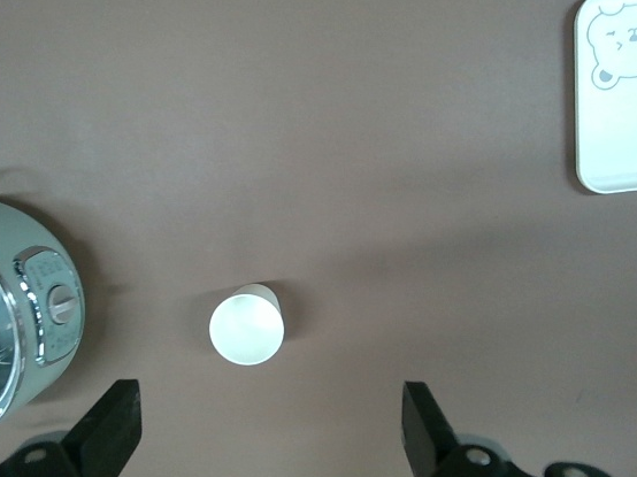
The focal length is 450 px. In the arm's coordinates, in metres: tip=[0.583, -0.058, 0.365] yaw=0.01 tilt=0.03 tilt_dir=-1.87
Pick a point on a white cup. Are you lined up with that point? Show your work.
White cup: at (245, 327)
Spot straight below the gripper: (293, 252)
Error right in the picture ≈ -0.051 m
Error up in the picture ≈ -0.066 m
Picture right, in the arm's axes = (cos(yaw), sin(yaw)) = (cos(0.01), sin(0.01)) = (1.000, 0.010)
Picture up, in the arm's axes = (-sin(yaw), cos(yaw)) = (-0.010, 1.000)
Move = error right × picture right + error up × picture up = -0.051 × (1.000, 0.010) + (-0.066) × (-0.010, 1.000) = (-0.050, -0.067) m
New position = tip + move = (0.583, -0.058) + (-0.050, -0.067) = (0.533, -0.125) m
Distance to move = √((-0.050)² + (-0.067)²) = 0.084 m
Lined up (within 0.02 m)? 0.084 ≥ 0.02, so no
